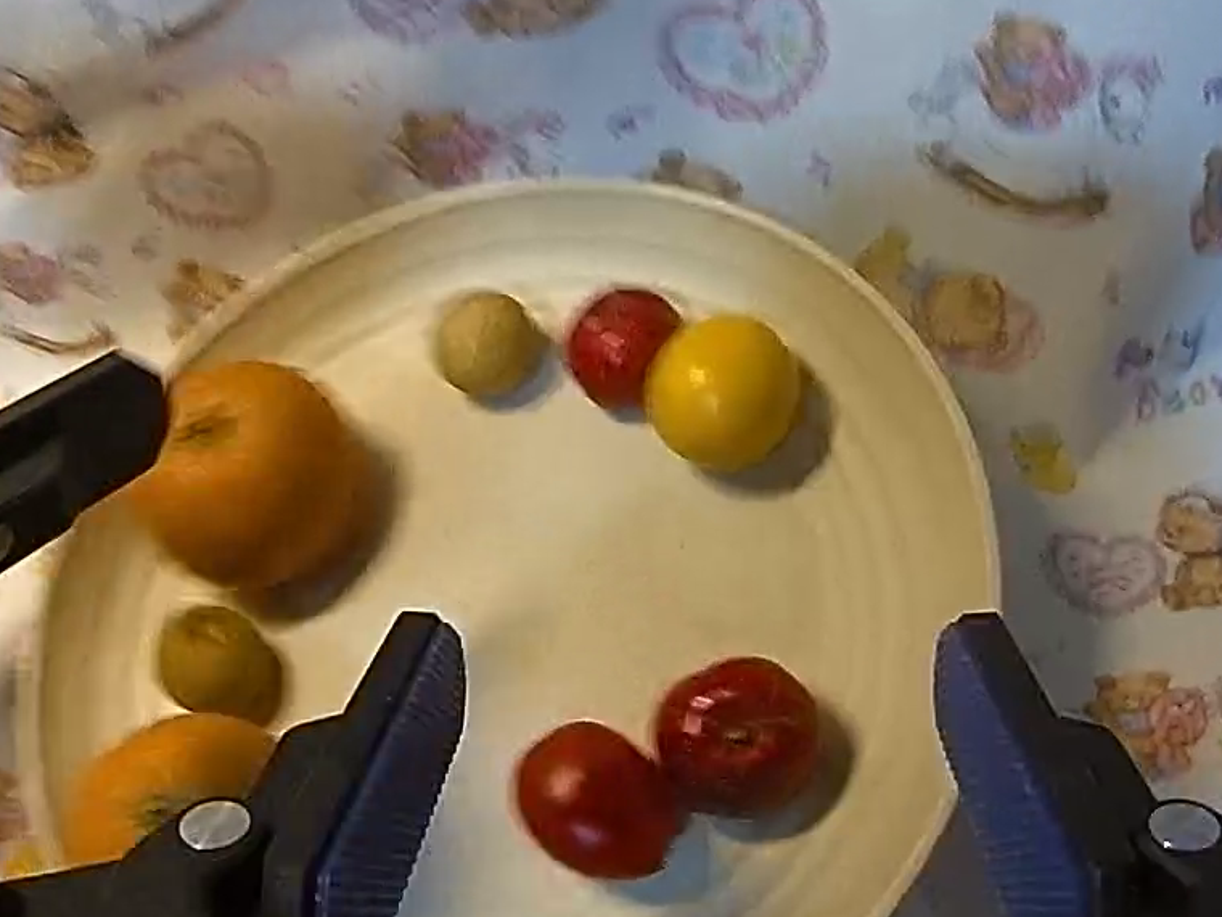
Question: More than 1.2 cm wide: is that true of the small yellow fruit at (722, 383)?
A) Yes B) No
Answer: A

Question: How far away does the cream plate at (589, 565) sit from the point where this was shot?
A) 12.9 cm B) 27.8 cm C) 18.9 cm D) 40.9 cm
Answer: C

